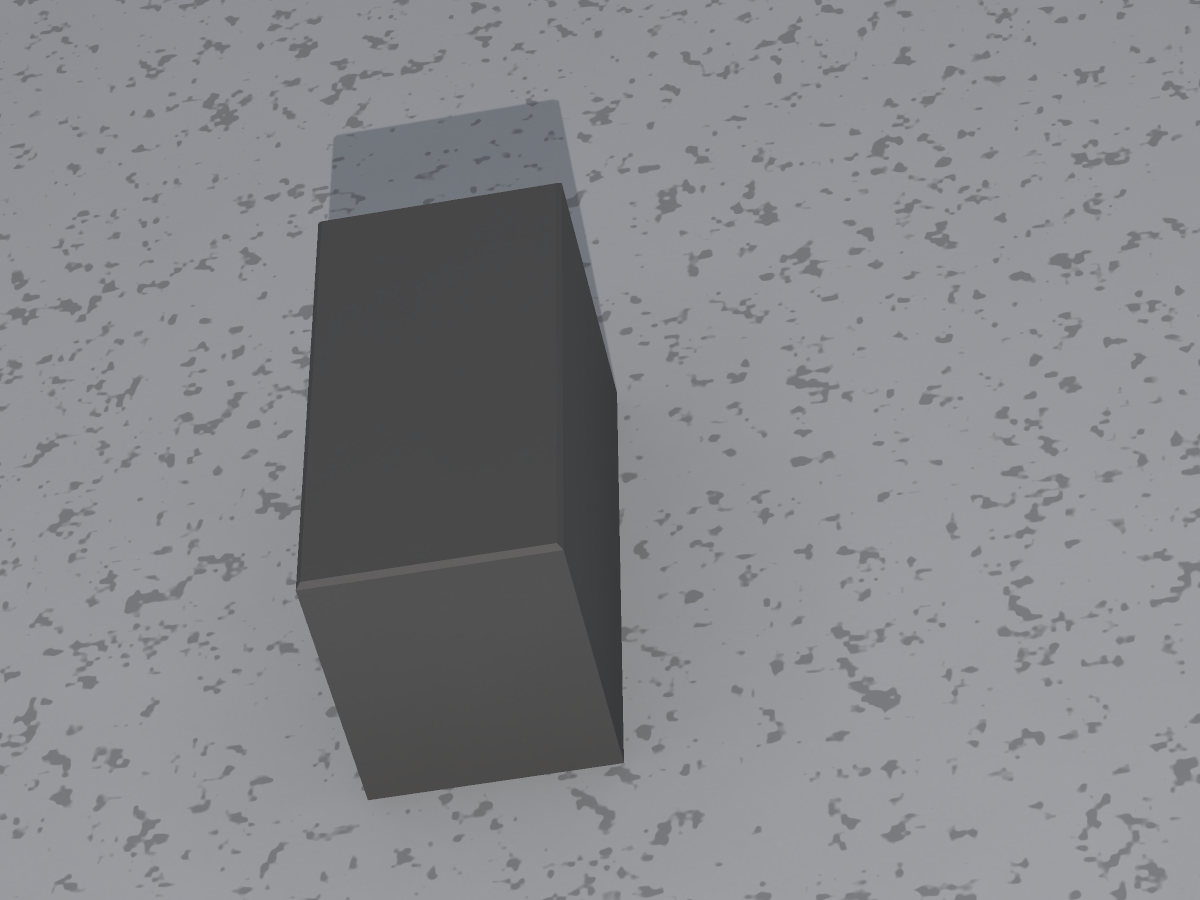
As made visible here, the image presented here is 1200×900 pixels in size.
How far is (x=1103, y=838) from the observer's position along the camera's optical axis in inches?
24.06

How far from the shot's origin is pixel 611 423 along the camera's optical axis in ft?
2.255

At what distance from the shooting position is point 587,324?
676 mm

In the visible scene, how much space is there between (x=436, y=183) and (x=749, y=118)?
0.183ft

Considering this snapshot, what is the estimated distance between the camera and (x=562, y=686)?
2.062 ft

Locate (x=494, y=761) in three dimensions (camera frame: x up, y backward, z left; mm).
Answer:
(-46, -639, 16)

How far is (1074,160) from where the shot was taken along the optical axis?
72.3cm

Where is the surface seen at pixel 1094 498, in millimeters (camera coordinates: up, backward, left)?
(-7, -662, -76)

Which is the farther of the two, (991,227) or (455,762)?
(991,227)

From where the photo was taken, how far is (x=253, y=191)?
0.761 metres

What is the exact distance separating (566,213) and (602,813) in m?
0.098

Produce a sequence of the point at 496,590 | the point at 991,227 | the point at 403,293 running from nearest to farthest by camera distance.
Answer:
the point at 496,590, the point at 403,293, the point at 991,227

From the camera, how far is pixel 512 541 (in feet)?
2.009

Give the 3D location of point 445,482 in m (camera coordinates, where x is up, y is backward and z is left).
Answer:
(-0.005, -0.625, 0.022)

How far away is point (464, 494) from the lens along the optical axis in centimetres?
62.2

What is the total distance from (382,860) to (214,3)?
226 mm

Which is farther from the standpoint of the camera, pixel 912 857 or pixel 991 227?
pixel 991 227

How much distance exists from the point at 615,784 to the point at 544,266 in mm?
80

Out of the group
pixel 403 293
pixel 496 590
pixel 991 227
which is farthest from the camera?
pixel 991 227

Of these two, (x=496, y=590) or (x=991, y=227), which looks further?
(x=991, y=227)

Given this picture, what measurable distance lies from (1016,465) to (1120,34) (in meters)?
0.108

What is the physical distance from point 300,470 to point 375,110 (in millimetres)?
94

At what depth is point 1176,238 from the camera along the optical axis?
2.306 ft
